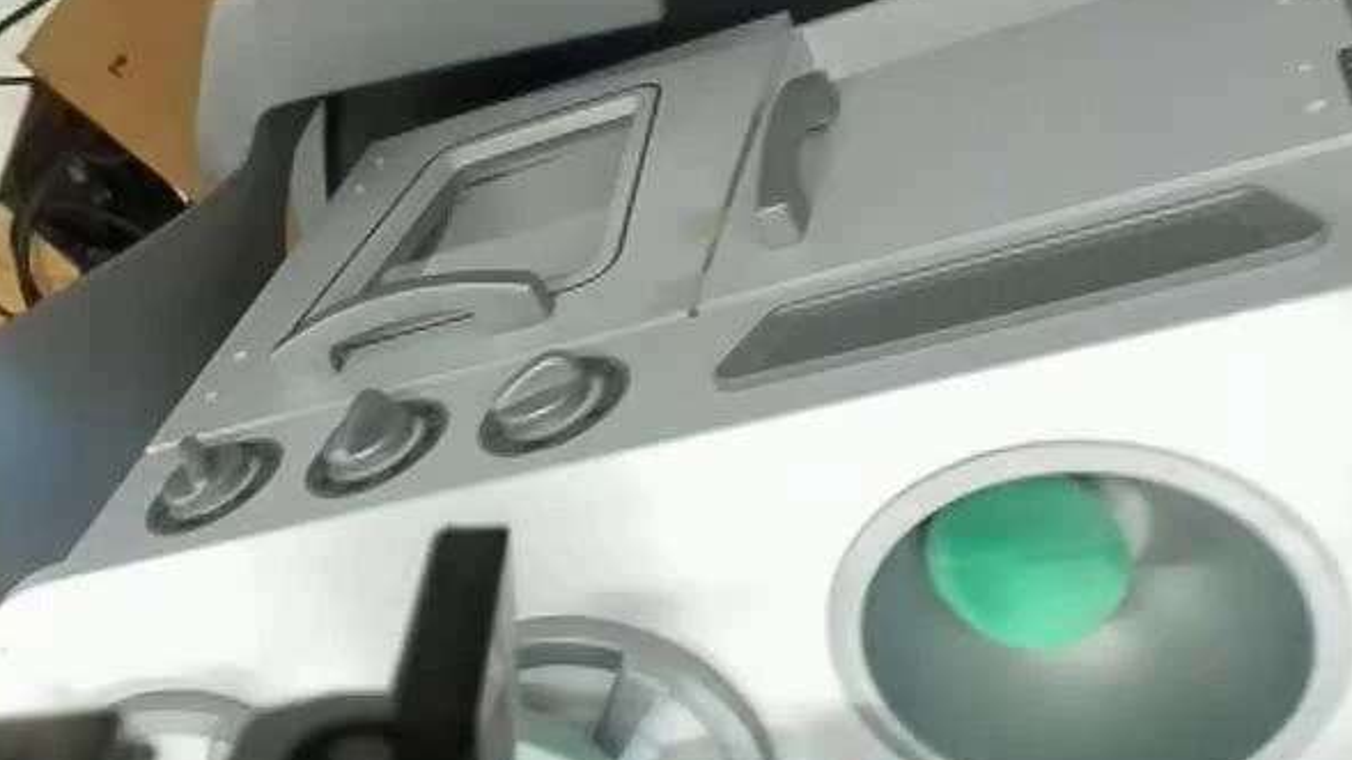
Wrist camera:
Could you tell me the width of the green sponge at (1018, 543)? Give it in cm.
The green sponge at (1018, 543) is roughly 6.1 centimetres across.
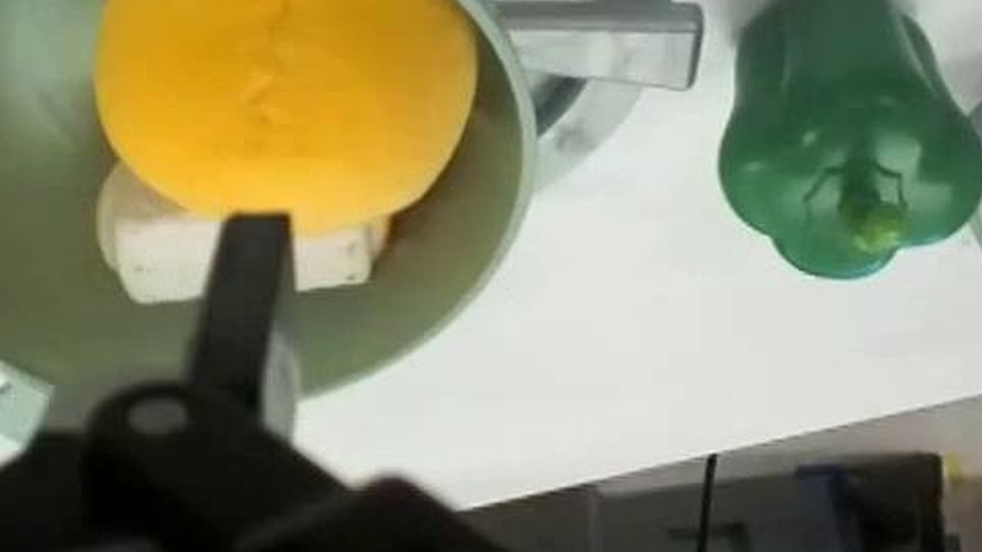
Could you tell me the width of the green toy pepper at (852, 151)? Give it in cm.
The green toy pepper at (852, 151) is roughly 4.6 centimetres across.
